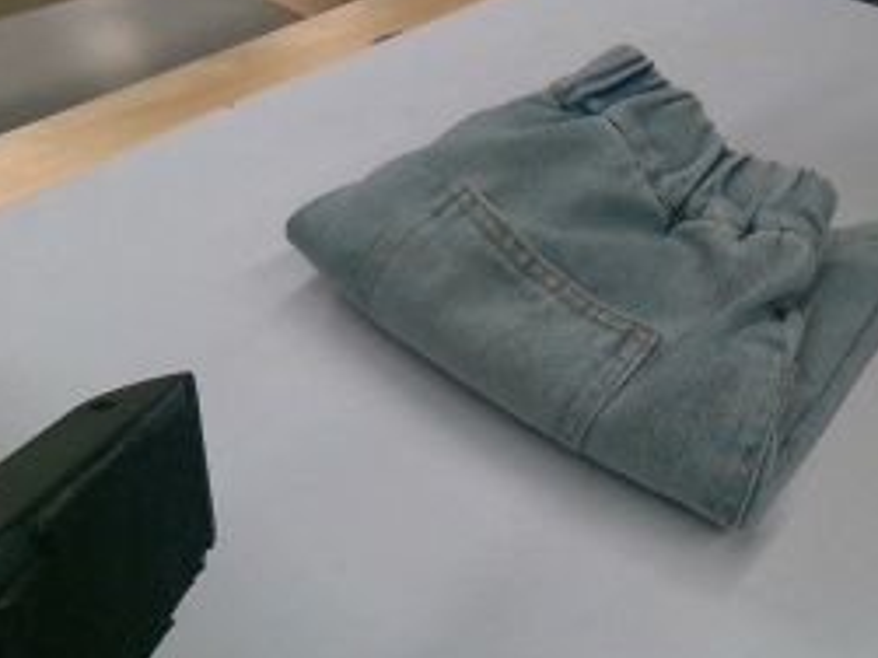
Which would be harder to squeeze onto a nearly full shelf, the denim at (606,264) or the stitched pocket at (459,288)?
the denim
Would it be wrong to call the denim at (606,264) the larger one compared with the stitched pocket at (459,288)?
no
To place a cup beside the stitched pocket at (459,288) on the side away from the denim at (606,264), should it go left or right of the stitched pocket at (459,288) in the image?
left
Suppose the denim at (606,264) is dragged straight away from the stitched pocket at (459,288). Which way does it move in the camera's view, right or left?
right
